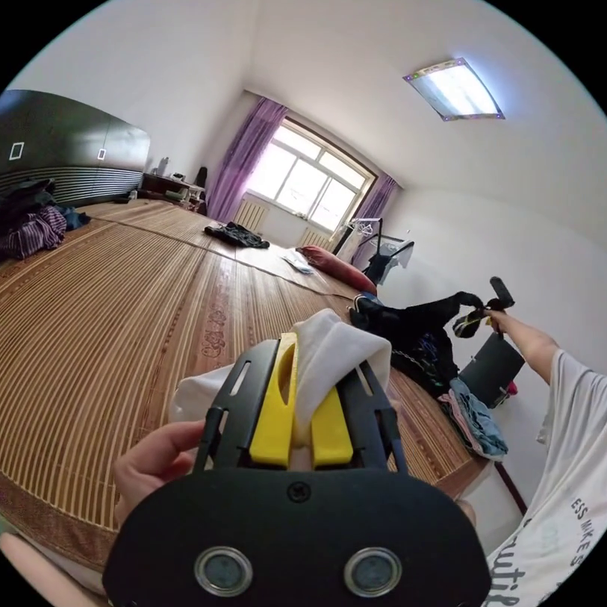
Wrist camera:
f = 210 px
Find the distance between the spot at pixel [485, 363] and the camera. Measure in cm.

175.3 centimeters

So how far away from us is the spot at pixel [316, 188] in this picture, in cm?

424.6 centimeters

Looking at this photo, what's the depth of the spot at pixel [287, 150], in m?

3.706 meters

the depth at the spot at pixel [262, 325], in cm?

65.0 centimeters

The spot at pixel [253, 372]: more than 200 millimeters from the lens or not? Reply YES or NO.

NO

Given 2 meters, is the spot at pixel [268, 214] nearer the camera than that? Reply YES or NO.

NO

